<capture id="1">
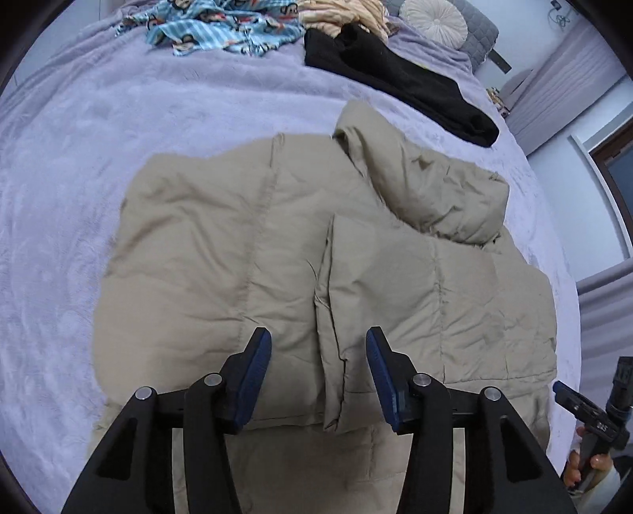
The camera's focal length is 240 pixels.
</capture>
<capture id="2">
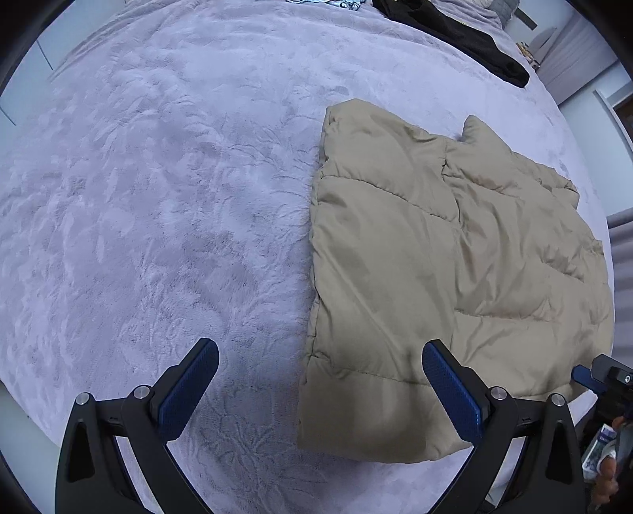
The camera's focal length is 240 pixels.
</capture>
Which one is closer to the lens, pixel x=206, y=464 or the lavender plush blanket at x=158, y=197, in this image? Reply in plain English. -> In this photo, of pixel x=206, y=464 and the lavender plush blanket at x=158, y=197, the one closer to the camera is pixel x=206, y=464.
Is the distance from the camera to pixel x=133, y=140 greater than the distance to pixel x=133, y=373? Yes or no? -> yes
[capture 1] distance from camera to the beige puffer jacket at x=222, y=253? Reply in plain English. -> The beige puffer jacket at x=222, y=253 appears at a camera distance of 5.5 inches.
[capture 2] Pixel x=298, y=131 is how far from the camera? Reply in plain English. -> Relative to the camera, pixel x=298, y=131 sits at a depth of 8.6 inches.
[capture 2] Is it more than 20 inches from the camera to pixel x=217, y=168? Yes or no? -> no
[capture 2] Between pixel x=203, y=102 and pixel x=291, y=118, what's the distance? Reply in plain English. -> Measured in 3D, the distance from pixel x=203, y=102 to pixel x=291, y=118 is 4.2 inches.
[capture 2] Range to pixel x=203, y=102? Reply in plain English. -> Relative to the camera, pixel x=203, y=102 sits at a depth of 8.1 inches.
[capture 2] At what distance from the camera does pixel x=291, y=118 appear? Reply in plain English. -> From where the picture was taken, pixel x=291, y=118 is about 8.6 inches away.
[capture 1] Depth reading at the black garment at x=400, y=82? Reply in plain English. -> The estimated depth of the black garment at x=400, y=82 from the camera is 14.2 inches.
